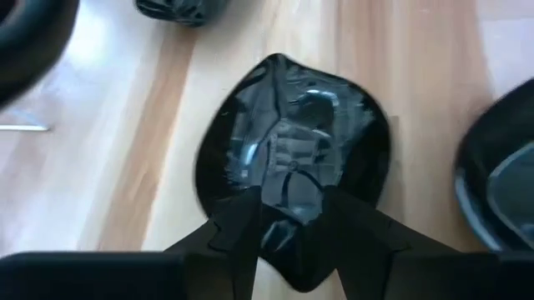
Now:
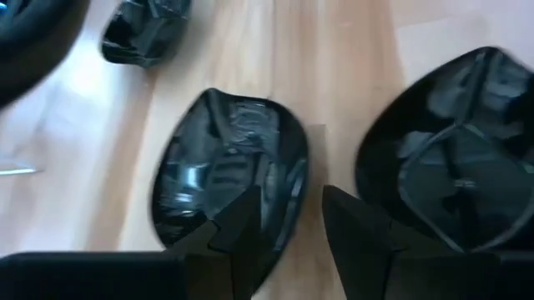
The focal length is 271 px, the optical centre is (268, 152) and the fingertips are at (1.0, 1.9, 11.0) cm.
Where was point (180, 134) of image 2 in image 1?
[235, 103]
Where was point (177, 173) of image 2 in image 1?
[238, 150]
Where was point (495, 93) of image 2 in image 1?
out of view
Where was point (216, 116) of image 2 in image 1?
[279, 87]
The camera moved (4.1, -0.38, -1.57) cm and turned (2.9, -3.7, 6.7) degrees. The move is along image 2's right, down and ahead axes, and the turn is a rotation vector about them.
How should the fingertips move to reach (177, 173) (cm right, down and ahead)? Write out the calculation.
Same point in image 1: (238, 150)
Lens distortion: small
Corrected for the turn = (238, 150) rotated by (-2.9, 3.7, -6.7) degrees = (256, 166)
Parallax in x = 256 − 177 = 79 px
Pixels from centre = 256 − 268 = -12 px
Depth = (focal length × move right − pixels from centre × move ahead) ÷ parallax = (271 × 4.1 − (-12) × (-1.57)) ÷ 79 = (1111.1 − 18.84) ÷ 79 = 1092.26 ÷ 79 = 13.8 cm
Right of the camera = (x − centre x) × depth ÷ focal length = (177 − 268) × 13.8 ÷ 271 = -4.6 cm
Down from the camera = (y − centre y) × depth ÷ focal length = (173 − 152) × 13.8 ÷ 271 = 1.1 cm
Offset = (right, down, depth) − fingertips = (-4.6, 1.1, 13.8) − (1.0, 1.9, 11.0) = (-5.6, -0.8, 2.8) cm
Between the fingers? no
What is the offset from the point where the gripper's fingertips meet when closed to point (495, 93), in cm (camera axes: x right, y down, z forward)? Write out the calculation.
Same point in image 1: out of view, so can't triangulate
Depth ≈ 10.2 cm
Right of the camera = (x − centre x) × depth ÷ focal length = (495 − 268) × 10.2 ÷ 271 = 8.5 cm
Down from the camera = (y − centre y) × depth ÷ focal length = (93 − 152) × 10.2 ÷ 271 = -2.2 cm
Offset = (right, down, depth) − fingertips = (8.5, -2.2, 10.2) − (1.0, 1.9, 11.0) = (7.5, -4.1, -0.8) cm
Between the fingers? no
